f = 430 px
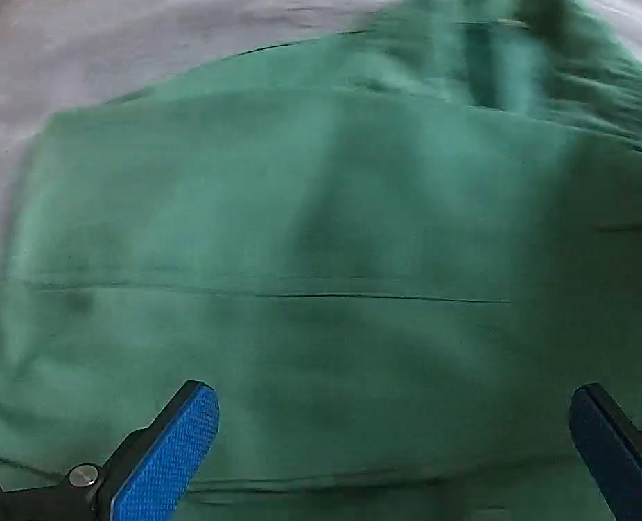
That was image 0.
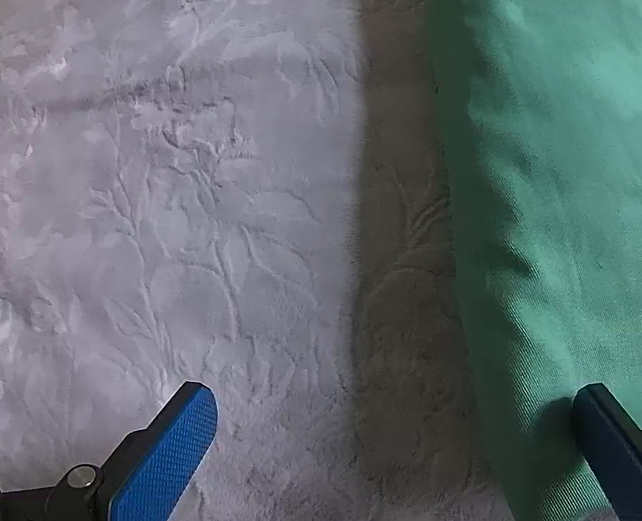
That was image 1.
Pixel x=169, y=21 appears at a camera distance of 24.4 centimetres.
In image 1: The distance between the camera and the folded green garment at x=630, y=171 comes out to 10.4 centimetres.
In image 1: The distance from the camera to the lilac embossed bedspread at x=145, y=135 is 22.7 centimetres.
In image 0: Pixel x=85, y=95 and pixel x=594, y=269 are 31.1 centimetres apart.
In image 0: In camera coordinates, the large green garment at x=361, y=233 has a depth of 16.8 centimetres.
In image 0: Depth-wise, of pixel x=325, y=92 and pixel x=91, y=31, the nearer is pixel x=325, y=92.
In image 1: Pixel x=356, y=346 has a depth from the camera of 16.6 centimetres.
